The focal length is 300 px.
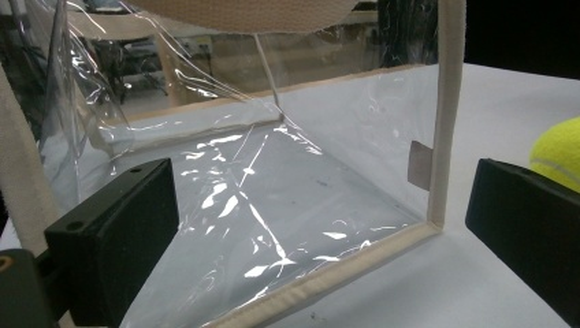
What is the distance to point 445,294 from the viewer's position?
0.524 ft

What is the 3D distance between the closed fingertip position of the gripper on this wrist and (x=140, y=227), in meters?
0.063

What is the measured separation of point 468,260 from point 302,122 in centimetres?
25.8

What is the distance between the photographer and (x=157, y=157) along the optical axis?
12.36 inches

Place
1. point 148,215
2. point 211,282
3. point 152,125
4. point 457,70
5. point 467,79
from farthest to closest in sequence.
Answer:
1. point 467,79
2. point 152,125
3. point 211,282
4. point 457,70
5. point 148,215

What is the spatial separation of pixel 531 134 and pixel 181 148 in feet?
1.333

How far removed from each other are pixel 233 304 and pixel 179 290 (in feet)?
0.111

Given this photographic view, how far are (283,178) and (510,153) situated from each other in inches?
9.44

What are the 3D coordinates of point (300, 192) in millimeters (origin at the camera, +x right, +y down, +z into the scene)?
(8, 23, 252)

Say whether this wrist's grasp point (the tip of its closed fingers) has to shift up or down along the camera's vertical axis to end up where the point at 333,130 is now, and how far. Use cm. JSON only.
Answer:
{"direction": "up", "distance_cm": 4.4}

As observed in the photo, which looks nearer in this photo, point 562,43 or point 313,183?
point 313,183

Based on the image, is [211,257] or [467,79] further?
[467,79]

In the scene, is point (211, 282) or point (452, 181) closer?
point (211, 282)

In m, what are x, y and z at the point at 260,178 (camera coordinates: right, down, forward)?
(-0.027, 0.013, 0.272)

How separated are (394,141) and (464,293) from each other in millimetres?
201

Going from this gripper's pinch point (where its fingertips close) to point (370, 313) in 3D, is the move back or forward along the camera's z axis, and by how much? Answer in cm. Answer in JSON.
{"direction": "forward", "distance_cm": 4.0}

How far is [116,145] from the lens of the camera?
0.339 metres

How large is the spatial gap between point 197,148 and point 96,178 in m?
0.100

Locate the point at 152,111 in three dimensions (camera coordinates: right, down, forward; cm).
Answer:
(-20.0, -7.7, 43.1)

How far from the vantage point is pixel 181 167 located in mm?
293

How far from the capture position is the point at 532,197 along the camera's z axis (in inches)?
2.78

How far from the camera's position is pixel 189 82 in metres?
0.459

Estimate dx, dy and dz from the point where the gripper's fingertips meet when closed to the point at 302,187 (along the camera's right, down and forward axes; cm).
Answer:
(0.1, 1.8, 14.5)

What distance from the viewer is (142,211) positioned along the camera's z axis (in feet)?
0.236

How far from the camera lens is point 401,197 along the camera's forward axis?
9.50 inches

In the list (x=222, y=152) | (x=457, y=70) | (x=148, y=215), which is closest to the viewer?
(x=148, y=215)

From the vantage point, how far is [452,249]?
18.8 cm
